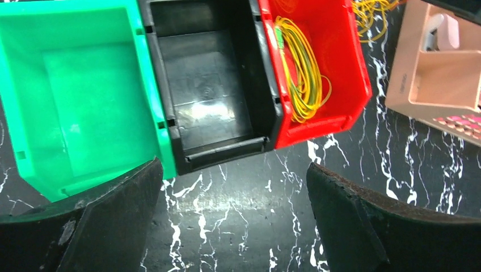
1. How far should the end effector advance along its axis to be level with the black bin @ (x=206, y=34) (centimetres)?
22.6 centimetres
2. Test item: indicate whether the black bin @ (x=206, y=34) is located left or right of the gripper.
left
3. From the tips of the fingers, how far forward along the approach axis is the red bin @ (x=323, y=17) (centimetres)?
24.9 centimetres
4. Camera view: the red bin @ (x=323, y=17) left or right of the gripper?
right
